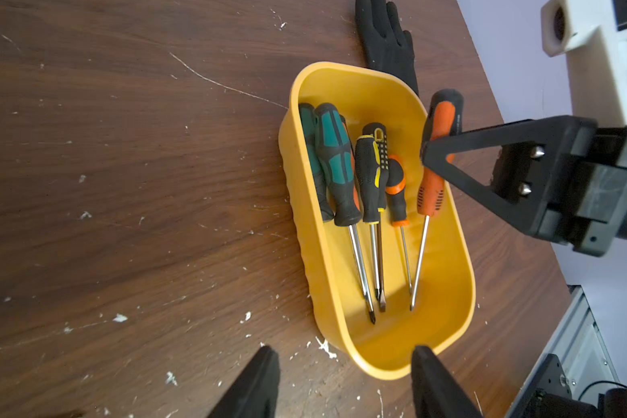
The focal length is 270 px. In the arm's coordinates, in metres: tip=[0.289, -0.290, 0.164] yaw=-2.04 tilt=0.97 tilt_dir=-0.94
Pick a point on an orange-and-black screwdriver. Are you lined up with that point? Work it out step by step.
Orange-and-black screwdriver: at (432, 185)
Where the gripper would land, going straight down: (238, 325)
Gap right in the image ≈ 0.101 m
Gap up in the image ≈ 0.091 m
Image right, in the arm's axes = (cos(yaw), sin(yaw)) = (cos(-2.04), sin(-2.04)) = (-0.452, -0.892)
Image up, in the arm's axes = (-sin(yaw), cos(yaw)) = (0.892, -0.452)
Move = gap right × image right + gap up × image up = 0.101 × (-0.452, -0.892) + 0.091 × (0.892, -0.452) = (0.036, -0.131) m
Target = tip + move = (0.289, -0.290) + (0.036, -0.131) = (0.325, -0.421) m
Length of the move = √(0.036² + (-0.131)²) = 0.136 m
Lined up (within 0.02 m)? 0.136 ≥ 0.02, so no
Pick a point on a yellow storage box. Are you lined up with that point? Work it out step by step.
Yellow storage box: at (304, 206)
Where the gripper would land, going straight down: (238, 325)
Gap right in the image ≈ 0.027 m
Gap up in the image ≈ 0.081 m
Image right, in the arm's axes = (cos(yaw), sin(yaw)) = (cos(-2.04), sin(-2.04)) = (-0.452, -0.892)
Image up, in the arm's axes = (-sin(yaw), cos(yaw)) = (0.892, -0.452)
Move = gap right × image right + gap up × image up = 0.027 × (-0.452, -0.892) + 0.081 × (0.892, -0.452) = (0.060, -0.061) m
Target = tip + move = (0.289, -0.290) + (0.060, -0.061) = (0.349, -0.351) m
Length of the move = √(0.060² + (-0.061)²) = 0.086 m
Lined up (within 0.02 m)? 0.086 ≥ 0.02, so no
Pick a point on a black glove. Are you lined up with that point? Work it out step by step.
Black glove: at (385, 34)
Where the gripper would land, going straight down: (238, 325)
Gap right in the image ≈ 0.145 m
Gap up in the image ≈ 0.342 m
Image right, in the arm's axes = (cos(yaw), sin(yaw)) = (cos(-2.04), sin(-2.04)) = (-0.452, -0.892)
Image up, in the arm's axes = (-sin(yaw), cos(yaw)) = (0.892, -0.452)
Move = gap right × image right + gap up × image up = 0.145 × (-0.452, -0.892) + 0.342 × (0.892, -0.452) = (0.240, -0.284) m
Target = tip + move = (0.289, -0.290) + (0.240, -0.284) = (0.529, -0.574) m
Length of the move = √(0.240² + (-0.284)²) = 0.372 m
Lined up (within 0.02 m)? 0.372 ≥ 0.02, so no
